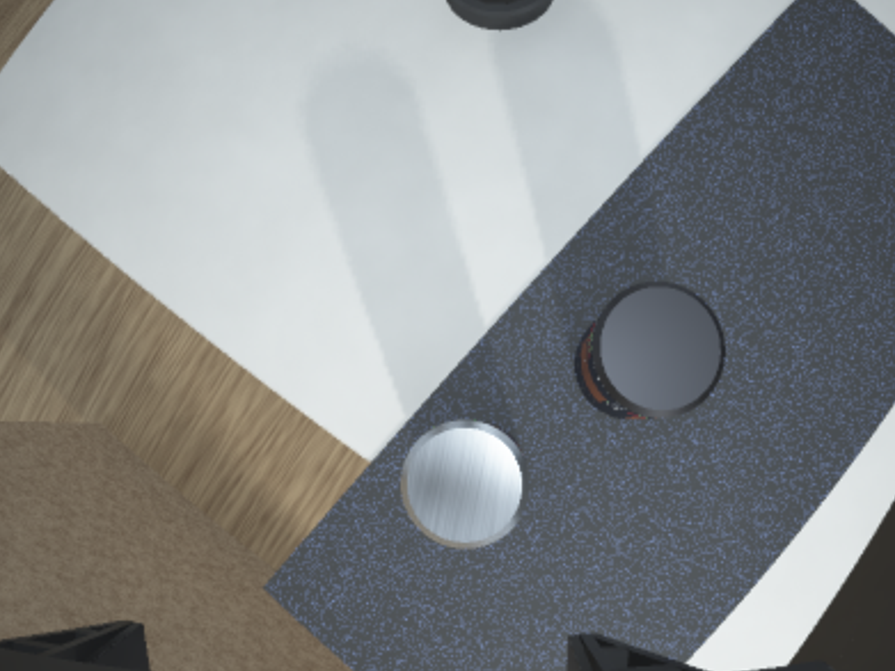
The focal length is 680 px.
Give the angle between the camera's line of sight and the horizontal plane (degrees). 81
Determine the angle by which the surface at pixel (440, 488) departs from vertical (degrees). 90
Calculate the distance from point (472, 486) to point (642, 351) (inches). 4.4
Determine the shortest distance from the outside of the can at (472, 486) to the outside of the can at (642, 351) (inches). 2.2
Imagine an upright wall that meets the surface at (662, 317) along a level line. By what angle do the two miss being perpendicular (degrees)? 0
